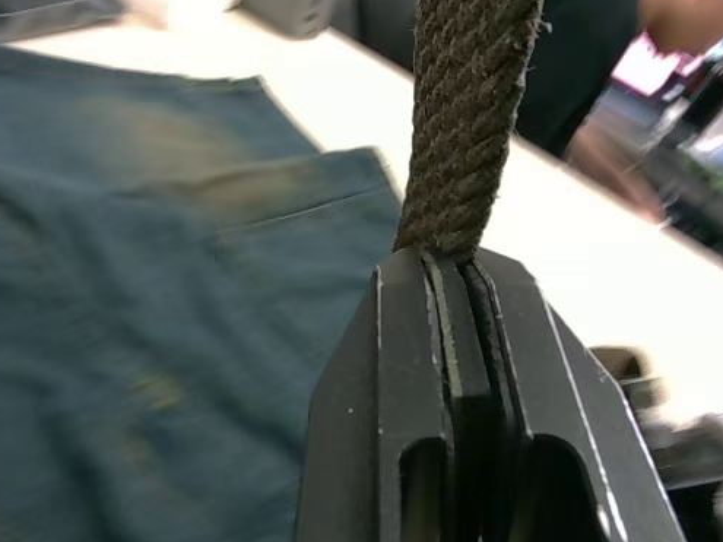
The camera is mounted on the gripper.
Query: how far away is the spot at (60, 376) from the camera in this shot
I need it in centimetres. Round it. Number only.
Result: 23
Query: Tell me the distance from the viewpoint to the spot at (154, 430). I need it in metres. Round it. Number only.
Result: 0.23
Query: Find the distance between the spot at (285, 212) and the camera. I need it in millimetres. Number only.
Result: 392
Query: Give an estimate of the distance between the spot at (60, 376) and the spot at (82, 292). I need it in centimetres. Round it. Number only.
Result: 5
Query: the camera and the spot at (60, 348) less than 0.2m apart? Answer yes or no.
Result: No
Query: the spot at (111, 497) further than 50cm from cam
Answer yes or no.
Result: No
